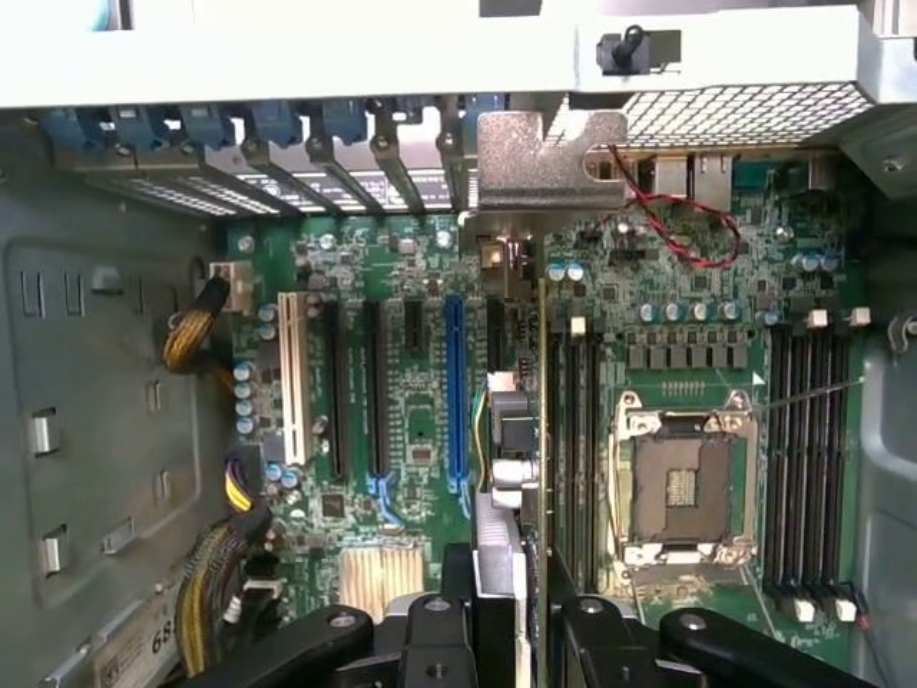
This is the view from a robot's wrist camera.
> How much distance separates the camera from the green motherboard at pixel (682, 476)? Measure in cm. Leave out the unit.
29.1
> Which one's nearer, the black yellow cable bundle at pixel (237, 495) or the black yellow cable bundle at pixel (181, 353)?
black yellow cable bundle at pixel (181, 353)
